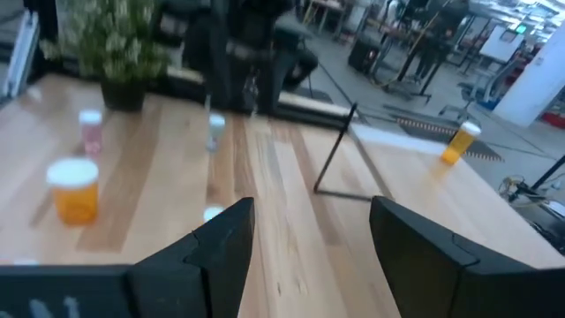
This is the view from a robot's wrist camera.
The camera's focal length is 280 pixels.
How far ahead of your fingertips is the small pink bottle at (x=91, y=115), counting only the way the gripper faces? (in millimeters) 296 mm
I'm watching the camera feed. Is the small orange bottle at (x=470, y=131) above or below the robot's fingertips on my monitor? above
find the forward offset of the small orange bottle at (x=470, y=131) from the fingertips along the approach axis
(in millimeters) 293 mm
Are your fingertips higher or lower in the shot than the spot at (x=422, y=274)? higher
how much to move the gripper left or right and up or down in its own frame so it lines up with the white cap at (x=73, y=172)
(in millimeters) left by 240 mm, then down by 63 mm
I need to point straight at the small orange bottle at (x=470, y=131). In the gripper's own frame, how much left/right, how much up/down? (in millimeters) right by 250 mm, then down by 47 mm
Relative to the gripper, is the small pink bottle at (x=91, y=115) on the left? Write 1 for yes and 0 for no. 1
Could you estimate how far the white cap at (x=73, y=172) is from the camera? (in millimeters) 301 mm
